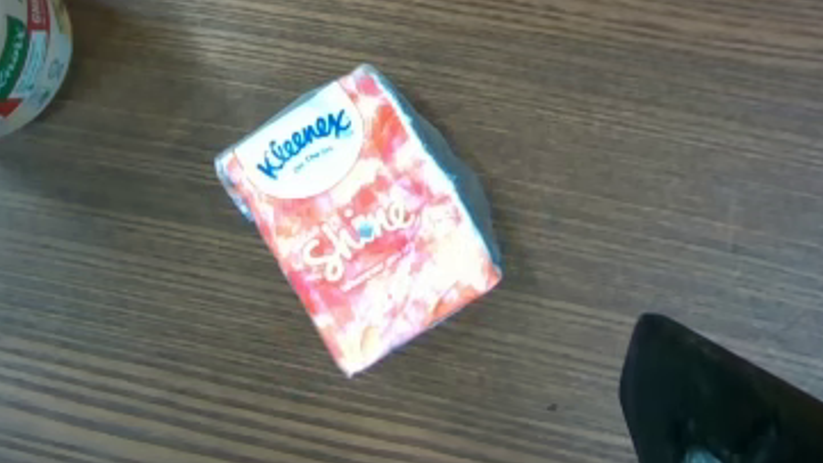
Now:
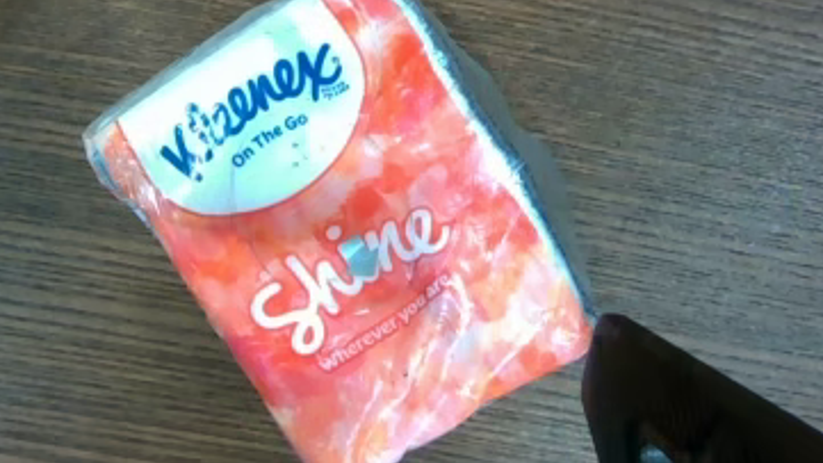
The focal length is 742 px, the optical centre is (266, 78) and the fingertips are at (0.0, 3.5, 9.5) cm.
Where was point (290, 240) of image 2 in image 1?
[324, 215]
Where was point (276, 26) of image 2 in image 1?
[317, 101]
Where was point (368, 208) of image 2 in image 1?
[367, 200]
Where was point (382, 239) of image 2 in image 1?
[376, 218]
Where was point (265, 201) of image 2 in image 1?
[311, 193]
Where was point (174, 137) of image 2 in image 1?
[263, 158]
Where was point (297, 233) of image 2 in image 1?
[328, 212]
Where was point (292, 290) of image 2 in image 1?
[325, 244]
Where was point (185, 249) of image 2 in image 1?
[267, 219]
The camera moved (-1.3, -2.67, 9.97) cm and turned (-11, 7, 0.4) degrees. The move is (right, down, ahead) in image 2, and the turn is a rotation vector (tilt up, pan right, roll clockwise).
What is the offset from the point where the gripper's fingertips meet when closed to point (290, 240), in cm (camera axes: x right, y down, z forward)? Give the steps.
In image 1: (324, 215)
Lens distortion: small
Without the rotation = (324, 215) rotated by (11, -7, -0.4) degrees = (233, 71)
Disparity in y = 71 - 240 = -169 px
Pixels from centre = 71 - 78 = -7 px
Depth = (focal length × move down - pixels from centre × move ahead) / disparity = (742 × (-2.67) - (-7) × 9.97) / (-169) = (-1981.14 - (-69.79)) / (-169) = -1911.35 / (-169) = 11.3 cm
Right of the camera = (x - centre x) × depth / focal length = (290 - 266) × 11.3 / 742 = 0.4 cm
Down from the camera = (y - centre y) × depth / focal length = (240 - 78) × 11.3 / 742 = 2.5 cm
From the fingertips = (right, down, depth) - fingertips = (0.4, 2.5, 11.3) - (0.0, 3.5, 9.5) = (0.4, -1.0, 1.8) cm
Between the fingers? no
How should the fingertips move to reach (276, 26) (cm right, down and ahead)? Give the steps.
In image 1: (317, 101)
Lens distortion: small
Without the rotation = (317, 101) rotated by (11, -7, -0.4) degrees = (226, -43)
Disparity in y = -43 - 26 = -69 px
Pixels from centre = -43 - 78 = -121 px
Depth = (focal length × move down - pixels from centre × move ahead) / disparity = (742 × (-2.67) - (-121) × 9.97) / (-69) = (-1981.14 - (-1206.37)) / (-69) = -774.77 / (-69) = 11.2 cm
Right of the camera = (x - centre x) × depth / focal length = (276 - 266) × 11.2 / 742 = 0.2 cm
Down from the camera = (y - centre y) × depth / focal length = (26 - 78) × 11.2 / 742 = -0.8 cm
From the fingertips = (right, down, depth) - fingertips = (0.2, -0.8, 11.2) - (0.0, 3.5, 9.5) = (0.2, -4.3, 1.7) cm
Between the fingers? no
